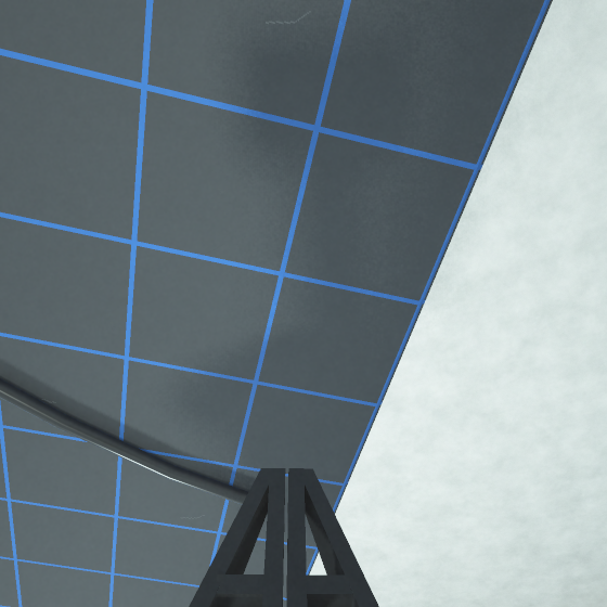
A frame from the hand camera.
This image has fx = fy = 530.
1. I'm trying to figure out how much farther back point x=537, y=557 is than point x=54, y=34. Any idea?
The gap is 1.212 m.
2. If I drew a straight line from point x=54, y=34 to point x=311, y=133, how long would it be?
Around 0.067 m, point to point.
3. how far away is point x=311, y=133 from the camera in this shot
Roughly 0.141 m from the viewpoint.
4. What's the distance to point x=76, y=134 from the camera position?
Its depth is about 0.143 m.
